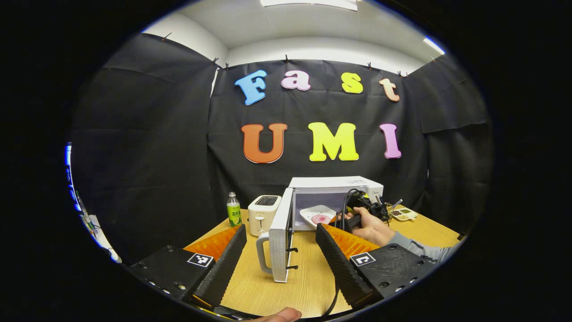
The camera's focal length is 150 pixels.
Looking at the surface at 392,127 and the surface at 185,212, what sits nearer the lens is the surface at 185,212.
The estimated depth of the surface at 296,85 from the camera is 92.0 centimetres.
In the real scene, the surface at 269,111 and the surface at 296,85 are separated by 31.5 centimetres, point to point.
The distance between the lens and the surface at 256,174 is 92.3 centimetres.
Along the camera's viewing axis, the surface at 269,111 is 93.1 centimetres out.
